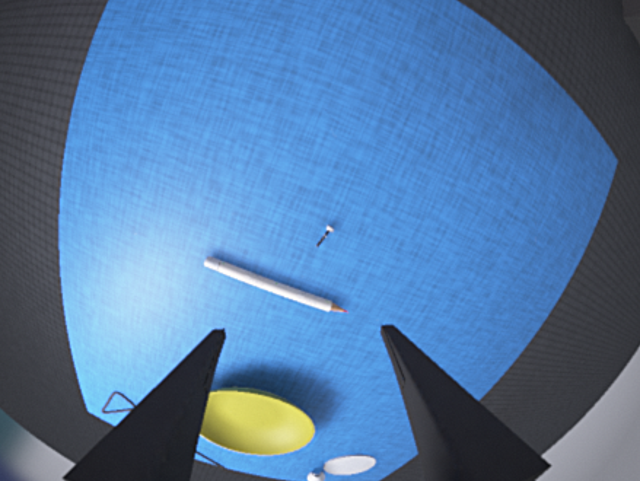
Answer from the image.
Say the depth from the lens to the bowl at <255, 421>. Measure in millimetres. 342 millimetres
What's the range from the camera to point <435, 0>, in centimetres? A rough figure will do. 17 centimetres
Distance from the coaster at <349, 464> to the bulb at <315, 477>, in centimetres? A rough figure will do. 7 centimetres
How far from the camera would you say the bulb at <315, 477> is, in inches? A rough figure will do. 16 inches
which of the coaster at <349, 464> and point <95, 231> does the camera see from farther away the coaster at <349, 464>
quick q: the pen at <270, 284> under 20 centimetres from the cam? no
